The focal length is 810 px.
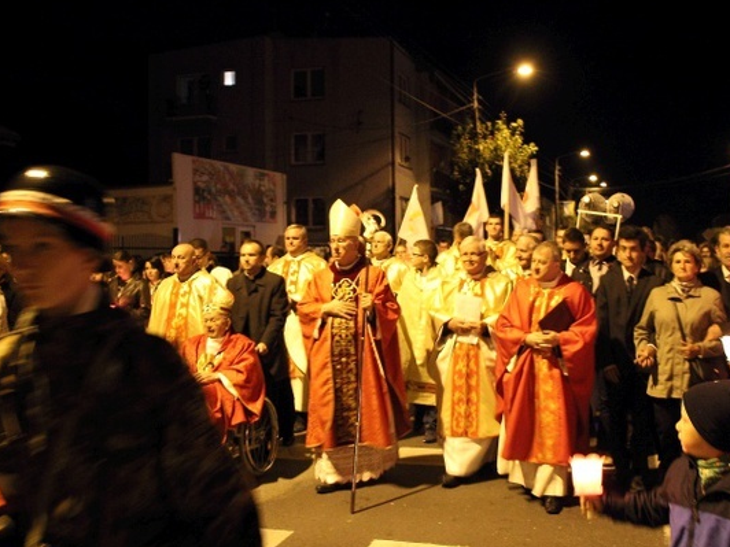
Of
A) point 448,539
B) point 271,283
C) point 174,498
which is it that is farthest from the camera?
point 271,283

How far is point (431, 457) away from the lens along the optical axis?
333 inches

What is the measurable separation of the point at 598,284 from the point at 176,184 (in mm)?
18749

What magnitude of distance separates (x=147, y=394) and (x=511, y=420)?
5247 mm

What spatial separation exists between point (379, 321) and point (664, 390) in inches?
99.4

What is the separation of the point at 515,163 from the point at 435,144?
13421 mm

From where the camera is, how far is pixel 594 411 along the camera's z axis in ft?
25.6

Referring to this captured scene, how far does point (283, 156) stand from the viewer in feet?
129

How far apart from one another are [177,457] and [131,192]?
28.5 metres

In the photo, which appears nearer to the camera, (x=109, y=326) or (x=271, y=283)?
(x=109, y=326)

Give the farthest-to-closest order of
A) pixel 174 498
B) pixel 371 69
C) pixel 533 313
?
pixel 371 69 > pixel 533 313 > pixel 174 498

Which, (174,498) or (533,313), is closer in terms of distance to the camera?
(174,498)

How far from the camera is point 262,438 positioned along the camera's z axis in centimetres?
768

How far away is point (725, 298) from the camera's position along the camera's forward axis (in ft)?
23.1

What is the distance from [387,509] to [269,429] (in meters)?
1.67

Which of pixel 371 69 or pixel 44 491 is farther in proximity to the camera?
pixel 371 69

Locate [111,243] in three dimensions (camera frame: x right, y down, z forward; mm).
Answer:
(-670, -80, 2166)

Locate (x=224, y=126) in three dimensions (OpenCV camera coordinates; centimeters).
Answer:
(-674, -704, 3918)

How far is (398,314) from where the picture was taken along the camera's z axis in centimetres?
765

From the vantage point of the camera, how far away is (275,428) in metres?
7.80

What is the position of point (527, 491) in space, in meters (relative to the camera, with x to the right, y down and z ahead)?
(1.40, 1.88, 6.99)

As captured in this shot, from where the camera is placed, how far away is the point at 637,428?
281 inches

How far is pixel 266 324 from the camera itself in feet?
27.9
